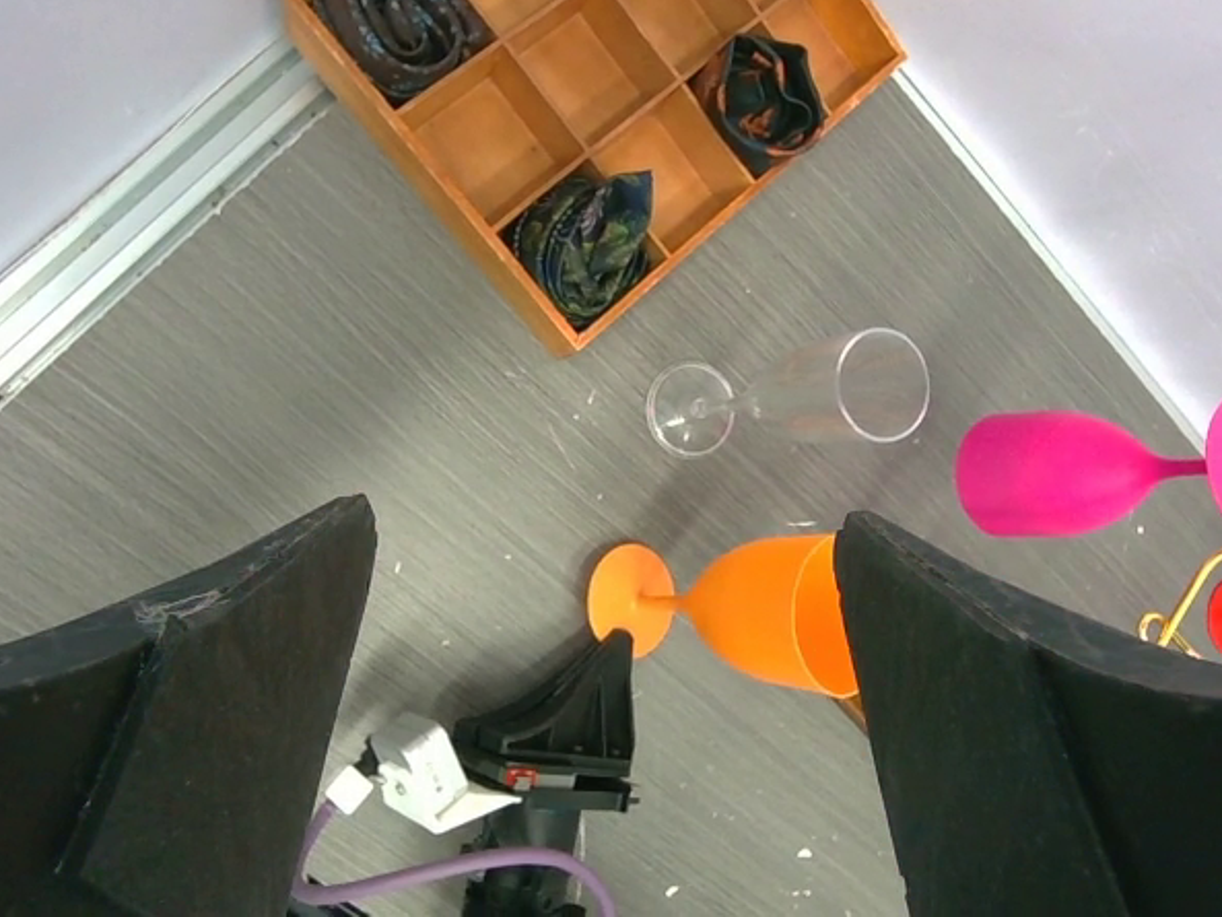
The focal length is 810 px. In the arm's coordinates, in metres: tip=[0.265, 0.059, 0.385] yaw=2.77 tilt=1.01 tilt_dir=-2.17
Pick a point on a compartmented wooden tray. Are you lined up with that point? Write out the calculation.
Compartmented wooden tray: pixel (520, 118)
Where the gripper would land if lowered straight down: (400, 501)
Gap right in the picture ≈ 0.068 m
Gap up in the picture ≈ 0.253 m
Picture right, in the arm's axes = (cos(yaw), sin(yaw)) = (cos(2.77), sin(2.77)) = (-0.932, 0.363)
Picture up, in the arm's axes = (-sin(yaw), cos(yaw)) = (-0.363, -0.932)
Move = gap right × picture right + gap up × picture up = 0.068 × (-0.932, 0.363) + 0.253 × (-0.363, -0.932) = (-0.155, -0.211) m
New position = tip + move = (0.265, 0.059) + (-0.155, -0.211) = (0.110, -0.152) m
Length of the move = √((-0.155)² + (-0.211)²) = 0.262 m
Lined up (within 0.02 m)? 0.262 ≥ 0.02, so no
